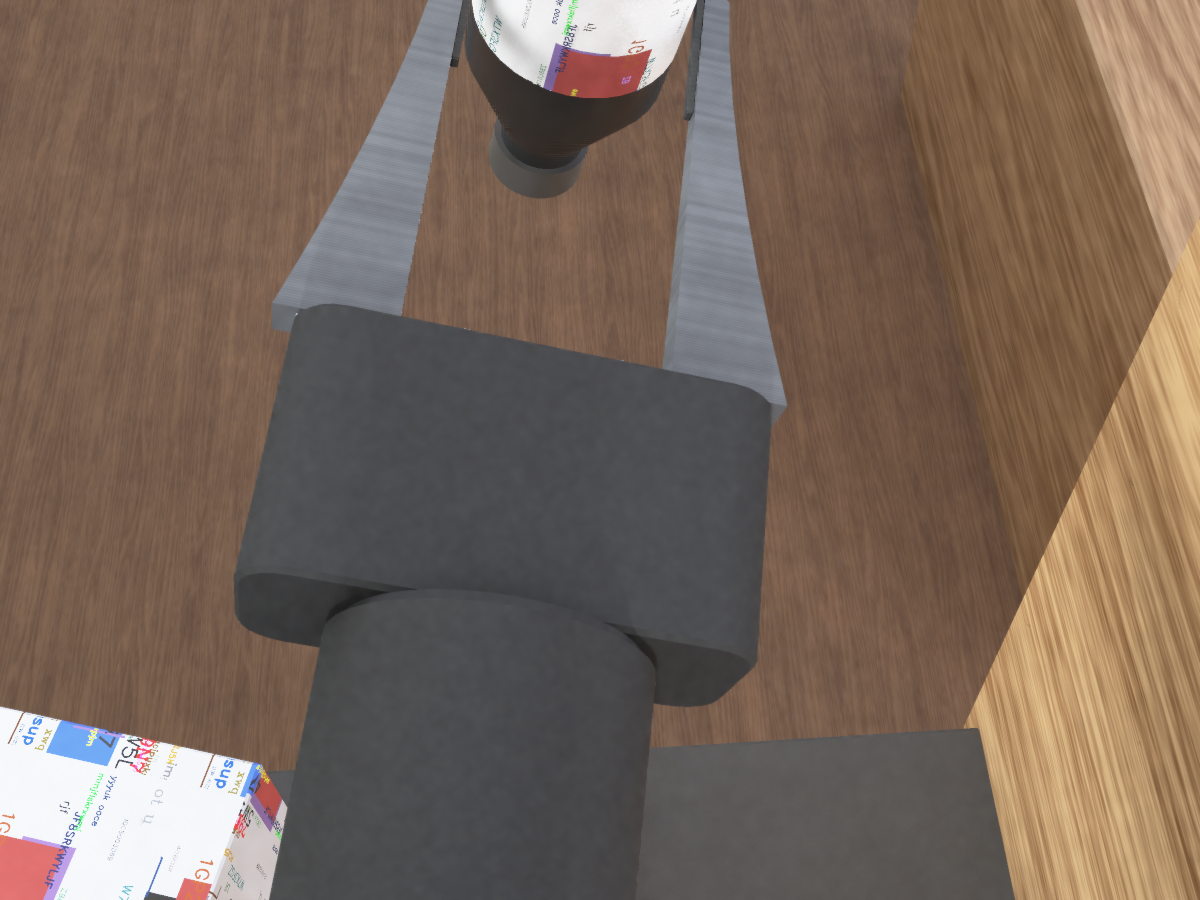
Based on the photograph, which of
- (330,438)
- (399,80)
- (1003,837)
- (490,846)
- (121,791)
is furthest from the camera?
(1003,837)

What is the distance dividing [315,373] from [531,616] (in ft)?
0.229

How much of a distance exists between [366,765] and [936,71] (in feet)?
4.978

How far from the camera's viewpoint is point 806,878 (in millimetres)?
603

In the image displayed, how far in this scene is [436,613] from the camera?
10.67 inches

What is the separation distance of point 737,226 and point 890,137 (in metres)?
1.500

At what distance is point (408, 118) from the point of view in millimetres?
350

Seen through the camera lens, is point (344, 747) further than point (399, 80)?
No

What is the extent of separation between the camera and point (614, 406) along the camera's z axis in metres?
0.308

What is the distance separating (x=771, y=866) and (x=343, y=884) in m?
0.385

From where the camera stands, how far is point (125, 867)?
0.398 m

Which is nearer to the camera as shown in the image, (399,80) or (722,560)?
(722,560)

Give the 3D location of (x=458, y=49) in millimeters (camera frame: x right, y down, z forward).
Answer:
(-36, -101, 364)

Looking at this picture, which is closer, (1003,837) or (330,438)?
(330,438)

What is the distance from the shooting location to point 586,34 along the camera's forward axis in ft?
1.206

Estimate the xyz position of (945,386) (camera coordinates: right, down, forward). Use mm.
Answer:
(375, -69, 1574)

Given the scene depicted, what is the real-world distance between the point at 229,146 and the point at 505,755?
166.7 cm

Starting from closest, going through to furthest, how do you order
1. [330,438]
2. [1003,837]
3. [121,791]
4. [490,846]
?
[490,846], [330,438], [121,791], [1003,837]

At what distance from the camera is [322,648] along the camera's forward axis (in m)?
0.289

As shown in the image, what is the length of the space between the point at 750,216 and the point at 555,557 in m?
1.471

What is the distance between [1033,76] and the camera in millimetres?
1296

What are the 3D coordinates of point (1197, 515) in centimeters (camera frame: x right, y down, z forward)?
(16.2, 1.8, 39.3)

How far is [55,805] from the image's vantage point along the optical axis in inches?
16.08
